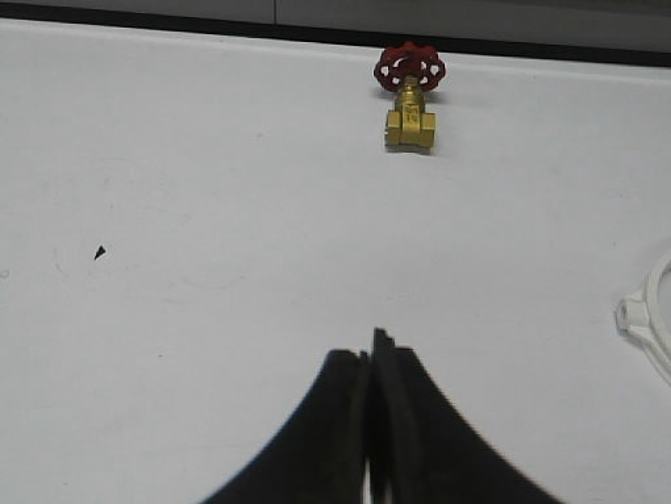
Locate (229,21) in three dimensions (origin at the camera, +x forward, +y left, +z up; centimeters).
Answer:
(53.8, 8.7, 19.0)

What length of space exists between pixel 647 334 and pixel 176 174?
30.7 cm

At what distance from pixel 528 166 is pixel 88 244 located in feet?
0.968

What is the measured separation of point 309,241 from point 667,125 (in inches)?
11.67

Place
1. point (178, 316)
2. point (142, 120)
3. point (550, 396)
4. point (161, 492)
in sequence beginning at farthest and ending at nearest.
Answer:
point (142, 120) > point (178, 316) > point (550, 396) > point (161, 492)

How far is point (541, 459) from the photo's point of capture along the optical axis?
1.058ft

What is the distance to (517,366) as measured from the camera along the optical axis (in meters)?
0.355

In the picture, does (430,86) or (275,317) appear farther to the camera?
(430,86)

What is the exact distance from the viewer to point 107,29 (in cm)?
52.7

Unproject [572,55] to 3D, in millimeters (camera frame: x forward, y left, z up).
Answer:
(535, -200, 165)

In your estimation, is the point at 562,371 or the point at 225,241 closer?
the point at 562,371

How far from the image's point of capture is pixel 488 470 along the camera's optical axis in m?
0.075

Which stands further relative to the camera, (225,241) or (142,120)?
(142,120)

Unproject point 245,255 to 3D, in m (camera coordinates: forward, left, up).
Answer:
(0.395, 0.055, -0.002)

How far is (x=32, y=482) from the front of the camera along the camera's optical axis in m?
0.310

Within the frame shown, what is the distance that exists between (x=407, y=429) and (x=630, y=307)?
0.321 metres

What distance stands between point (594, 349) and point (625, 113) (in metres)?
0.221

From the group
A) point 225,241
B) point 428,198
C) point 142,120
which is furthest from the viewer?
point 142,120

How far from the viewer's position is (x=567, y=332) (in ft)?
1.212

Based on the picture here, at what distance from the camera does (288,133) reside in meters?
0.463

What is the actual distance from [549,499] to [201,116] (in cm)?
43.7

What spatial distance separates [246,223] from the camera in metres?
0.411

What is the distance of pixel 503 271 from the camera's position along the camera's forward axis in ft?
1.294
